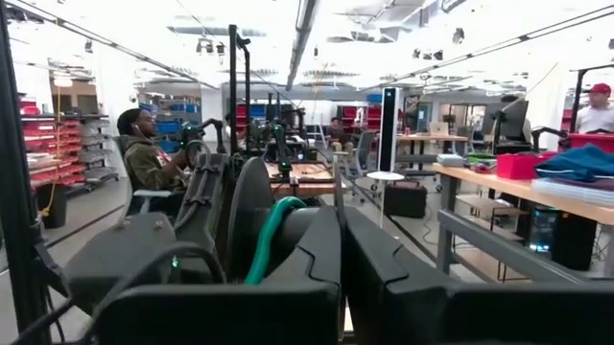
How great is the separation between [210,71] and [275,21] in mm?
1524

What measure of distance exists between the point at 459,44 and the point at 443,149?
187.7 cm

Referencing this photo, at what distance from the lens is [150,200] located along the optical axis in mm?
2445

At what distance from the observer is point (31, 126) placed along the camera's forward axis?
402.2 cm

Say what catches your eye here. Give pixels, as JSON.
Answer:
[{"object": "teal cord", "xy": [269, 239]}]

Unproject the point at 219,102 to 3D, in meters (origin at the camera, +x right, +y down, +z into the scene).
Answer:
(-1.612, -1.279, 5.781)

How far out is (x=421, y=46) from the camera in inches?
220.47

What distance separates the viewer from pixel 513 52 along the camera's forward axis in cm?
513.9

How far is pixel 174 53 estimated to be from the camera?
18.167 feet

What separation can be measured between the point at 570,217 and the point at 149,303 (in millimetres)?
3538

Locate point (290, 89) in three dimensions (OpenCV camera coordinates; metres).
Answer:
(-0.283, -1.491, 5.710)

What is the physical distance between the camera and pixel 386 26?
5.49 meters

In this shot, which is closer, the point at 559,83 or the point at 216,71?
the point at 559,83

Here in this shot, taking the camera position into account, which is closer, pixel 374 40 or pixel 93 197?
pixel 93 197

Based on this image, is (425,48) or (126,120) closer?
(126,120)

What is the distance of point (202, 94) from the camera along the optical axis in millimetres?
5748

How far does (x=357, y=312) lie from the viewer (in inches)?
3.11

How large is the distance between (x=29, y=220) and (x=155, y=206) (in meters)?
2.06
